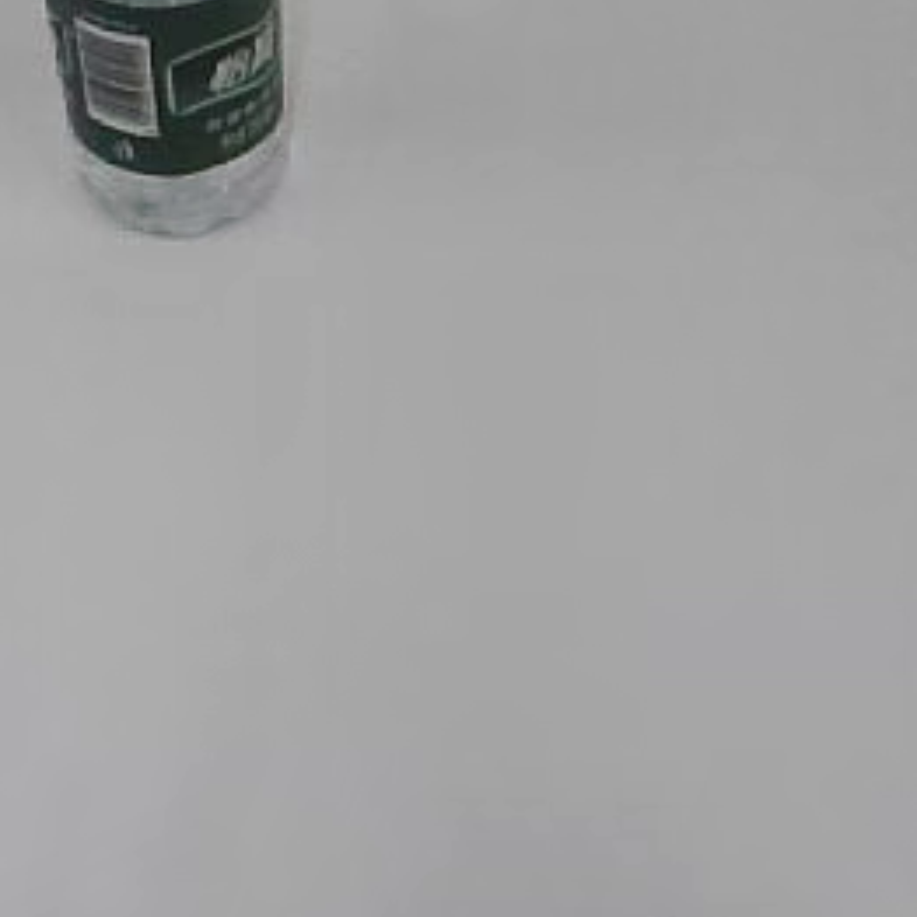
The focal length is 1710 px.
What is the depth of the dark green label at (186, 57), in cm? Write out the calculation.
Physical size ≈ 5.7 cm
Edges: (57, 57), (278, 57)
Size in pixels = 278 − 57 = 221 px
Depth = focal length × physical size ÷ size in pixels = 1710 × 5.7 ÷ 221 = 44.1 cm
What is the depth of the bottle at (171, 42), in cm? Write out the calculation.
Physical size ≈ 5.8 cm
Edges: (58, 47), (282, 38)
Size in pixels = √((282 − 58)² + (47 − 38)²) = 224 px
Depth = focal length × physical size ÷ size in pixels = 1710 × 5.8 ÷ 224 = 44.3 cm
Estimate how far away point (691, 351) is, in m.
0.45
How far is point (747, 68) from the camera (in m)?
0.52
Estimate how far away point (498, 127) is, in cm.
50.4
